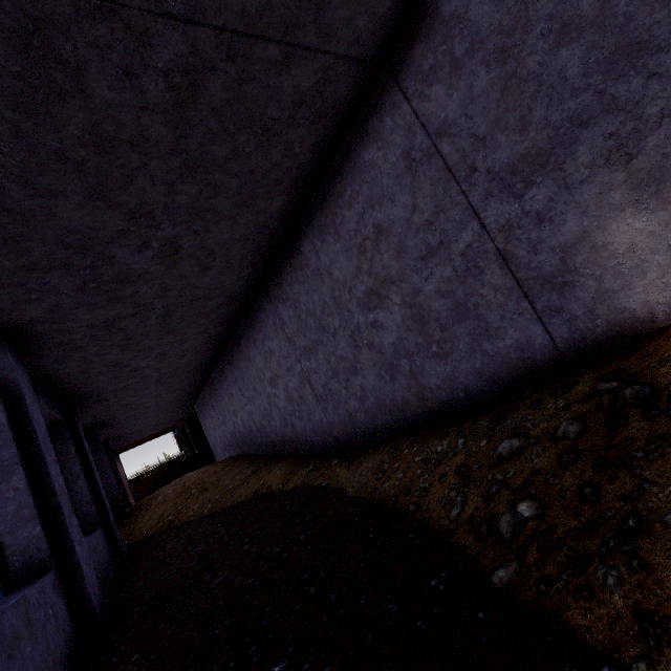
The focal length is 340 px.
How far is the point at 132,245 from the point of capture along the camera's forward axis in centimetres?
363

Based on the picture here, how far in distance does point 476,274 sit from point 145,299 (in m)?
4.37

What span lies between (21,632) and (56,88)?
3570 mm

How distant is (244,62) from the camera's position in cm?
240

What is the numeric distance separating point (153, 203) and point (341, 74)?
207cm

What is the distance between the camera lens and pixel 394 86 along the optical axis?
9.79 feet

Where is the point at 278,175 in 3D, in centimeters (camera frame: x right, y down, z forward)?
(-62, -175, 367)

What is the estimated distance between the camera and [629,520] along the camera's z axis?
4.25ft

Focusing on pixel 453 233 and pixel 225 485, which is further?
pixel 225 485

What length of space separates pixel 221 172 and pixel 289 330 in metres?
3.10

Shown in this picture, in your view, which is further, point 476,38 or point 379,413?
point 379,413

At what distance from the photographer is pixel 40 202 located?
2672 millimetres

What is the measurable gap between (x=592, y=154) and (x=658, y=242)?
0.66m

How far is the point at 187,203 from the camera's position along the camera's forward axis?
3.43 metres

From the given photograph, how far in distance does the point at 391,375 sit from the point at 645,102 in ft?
10.2

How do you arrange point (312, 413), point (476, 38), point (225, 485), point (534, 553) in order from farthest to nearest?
point (225, 485)
point (312, 413)
point (476, 38)
point (534, 553)

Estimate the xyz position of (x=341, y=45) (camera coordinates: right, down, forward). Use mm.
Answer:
(45, -2258, 2613)

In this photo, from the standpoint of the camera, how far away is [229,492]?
7.79 metres

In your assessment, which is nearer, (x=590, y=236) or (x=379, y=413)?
(x=590, y=236)

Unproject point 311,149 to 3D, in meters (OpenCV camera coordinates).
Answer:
(-0.25, -1.96, 3.53)

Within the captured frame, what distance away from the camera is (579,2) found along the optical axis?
193 cm

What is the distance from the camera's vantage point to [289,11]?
2.22 m

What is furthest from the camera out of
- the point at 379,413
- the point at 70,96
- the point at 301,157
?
the point at 379,413
